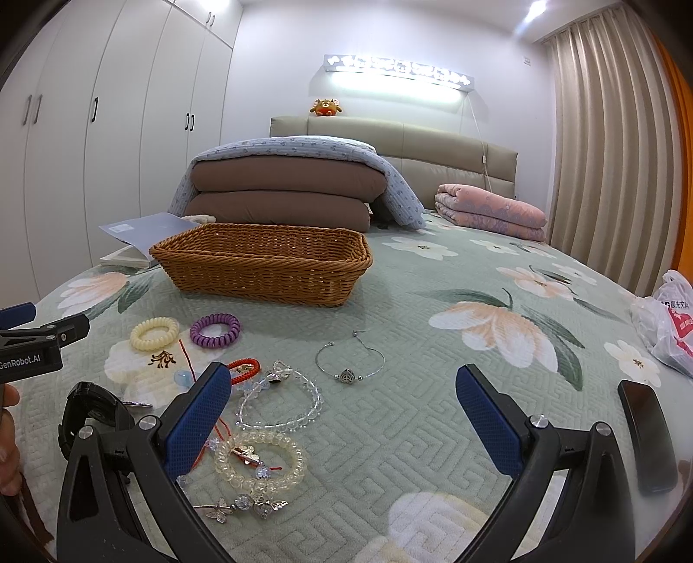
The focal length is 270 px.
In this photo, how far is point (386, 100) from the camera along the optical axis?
1.667 m

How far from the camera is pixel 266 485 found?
0.114 m

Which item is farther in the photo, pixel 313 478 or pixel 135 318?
pixel 135 318

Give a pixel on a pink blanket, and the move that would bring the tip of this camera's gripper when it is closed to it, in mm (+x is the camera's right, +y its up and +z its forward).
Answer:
(489, 210), offset (752, 444, 1075)

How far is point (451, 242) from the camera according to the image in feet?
2.584

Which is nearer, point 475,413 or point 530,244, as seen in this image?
point 475,413

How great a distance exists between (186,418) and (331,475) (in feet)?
0.333

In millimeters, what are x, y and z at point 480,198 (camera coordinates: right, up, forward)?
(702, 469, 1197)

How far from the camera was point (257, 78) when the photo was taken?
5.286 feet

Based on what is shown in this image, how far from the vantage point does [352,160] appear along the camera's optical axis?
748 mm

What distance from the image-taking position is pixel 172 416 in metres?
0.063

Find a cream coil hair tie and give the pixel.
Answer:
(154,332)

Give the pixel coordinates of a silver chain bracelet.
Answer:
(350, 363)

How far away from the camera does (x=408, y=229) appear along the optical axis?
92.4cm

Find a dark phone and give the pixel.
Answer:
[647, 438]

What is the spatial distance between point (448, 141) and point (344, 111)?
819 mm

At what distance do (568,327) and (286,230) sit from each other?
1.628 ft

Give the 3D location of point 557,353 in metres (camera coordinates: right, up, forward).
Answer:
(0.263, -0.081, 0.245)

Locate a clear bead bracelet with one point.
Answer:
(279, 405)

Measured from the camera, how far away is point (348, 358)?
23.3 cm

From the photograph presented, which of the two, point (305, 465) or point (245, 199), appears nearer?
point (305, 465)

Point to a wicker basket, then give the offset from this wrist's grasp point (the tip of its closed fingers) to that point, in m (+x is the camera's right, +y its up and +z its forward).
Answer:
[264,264], offset (-0.085, 0.062, 0.137)

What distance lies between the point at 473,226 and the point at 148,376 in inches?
55.91
